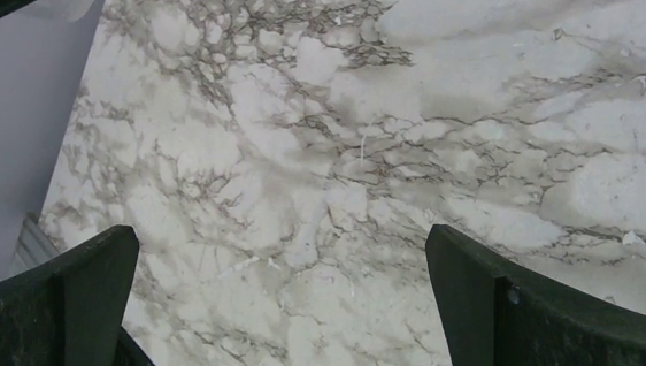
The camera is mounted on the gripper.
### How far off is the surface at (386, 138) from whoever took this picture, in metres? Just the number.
0.394

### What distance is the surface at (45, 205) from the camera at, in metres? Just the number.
0.761

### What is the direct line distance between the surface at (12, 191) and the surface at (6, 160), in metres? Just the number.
0.053

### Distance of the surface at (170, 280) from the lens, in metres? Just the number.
0.540

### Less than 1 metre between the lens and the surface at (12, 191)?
yes

